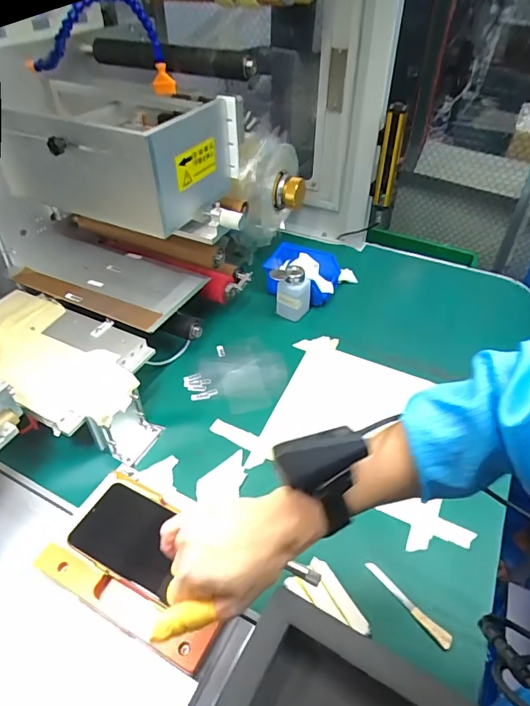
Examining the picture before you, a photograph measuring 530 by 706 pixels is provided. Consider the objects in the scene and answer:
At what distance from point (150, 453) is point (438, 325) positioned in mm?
601

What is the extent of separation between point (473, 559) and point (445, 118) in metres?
1.08

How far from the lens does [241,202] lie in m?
0.76

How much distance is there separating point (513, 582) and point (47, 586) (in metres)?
1.05

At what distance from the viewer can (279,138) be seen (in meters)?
0.85

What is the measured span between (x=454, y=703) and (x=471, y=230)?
3.805 ft

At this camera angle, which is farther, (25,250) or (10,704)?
(25,250)

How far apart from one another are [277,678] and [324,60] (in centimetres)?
92.9

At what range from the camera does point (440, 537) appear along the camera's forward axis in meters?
0.56

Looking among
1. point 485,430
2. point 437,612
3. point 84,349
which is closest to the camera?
point 485,430

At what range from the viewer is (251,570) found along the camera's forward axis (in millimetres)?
318

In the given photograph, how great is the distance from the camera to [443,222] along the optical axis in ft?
3.98

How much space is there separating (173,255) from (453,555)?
626 millimetres

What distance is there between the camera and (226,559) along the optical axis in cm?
32.1

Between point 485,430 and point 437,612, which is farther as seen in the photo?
point 437,612

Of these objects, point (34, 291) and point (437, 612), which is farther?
point (34, 291)

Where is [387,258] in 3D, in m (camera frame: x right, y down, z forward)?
(0.277, -0.213, 1.012)

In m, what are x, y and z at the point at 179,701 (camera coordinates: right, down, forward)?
(-0.068, 0.279, 0.358)

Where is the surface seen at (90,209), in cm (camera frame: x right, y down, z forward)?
(-25.1, -20.6, 64.4)

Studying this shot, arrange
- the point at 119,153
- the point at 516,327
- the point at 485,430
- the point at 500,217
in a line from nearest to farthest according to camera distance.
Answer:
the point at 485,430, the point at 119,153, the point at 516,327, the point at 500,217

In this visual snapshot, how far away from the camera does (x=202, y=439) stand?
0.67 metres

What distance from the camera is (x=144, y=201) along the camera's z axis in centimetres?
60.3

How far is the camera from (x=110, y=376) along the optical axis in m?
0.61
